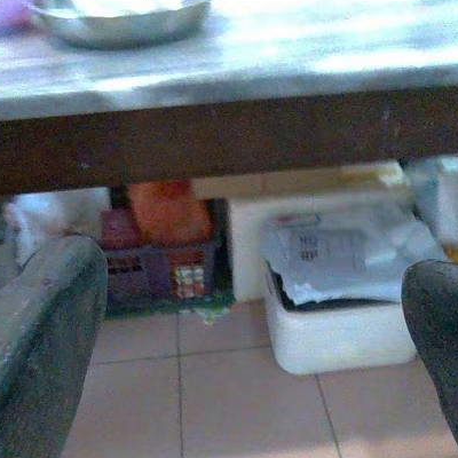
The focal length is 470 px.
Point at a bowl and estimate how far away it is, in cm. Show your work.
Pixel: (89, 21)
Edges: (32, 12), (209, 8)
Span in the image = √((209 − 32)² + (12 − 8)²) = 177 px
True span ≈ 14.0 cm
Depth = focal length × true span ÷ span in the image = 470 × 14.0 ÷ 177 = 37.2 cm
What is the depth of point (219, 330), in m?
1.048
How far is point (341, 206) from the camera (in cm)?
93.8
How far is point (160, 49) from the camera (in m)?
0.356
